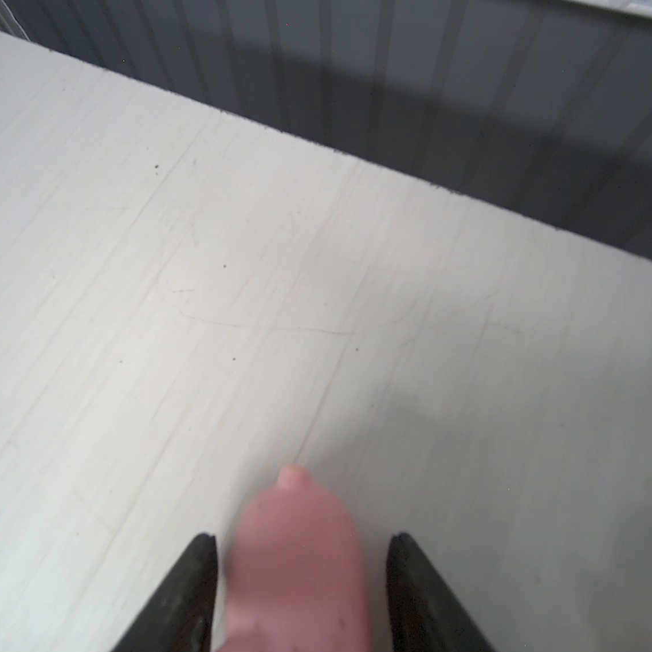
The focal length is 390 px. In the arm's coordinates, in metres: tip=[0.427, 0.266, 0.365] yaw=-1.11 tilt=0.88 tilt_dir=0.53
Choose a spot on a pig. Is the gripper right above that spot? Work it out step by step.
Pig: at (297, 583)
Spot straight below the gripper: (299, 555)
Gap right in the image ≈ 0.001 m
Gap up in the image ≈ -0.003 m
Image right, in the arm's axes = (cos(yaw), sin(yaw)) = (cos(-1.11), sin(-1.11)) = (0.445, -0.896)
Image up, in the arm's axes = (-sin(yaw), cos(yaw)) = (0.896, 0.445)
Move = gap right · image right + gap up · image up = 0.001 · (0.445, -0.896) + (-0.003) · (0.896, 0.445) = (-0.002, -0.002) m
Goal = tip + move = (0.427, 0.266) + (-0.002, -0.002) = (0.425, 0.264) m
Length of the move = √((-0.002)² + (-0.002)²) = 0.003 m
Lined up (within 0.02 m)? 0.003 < 0.02, so yes
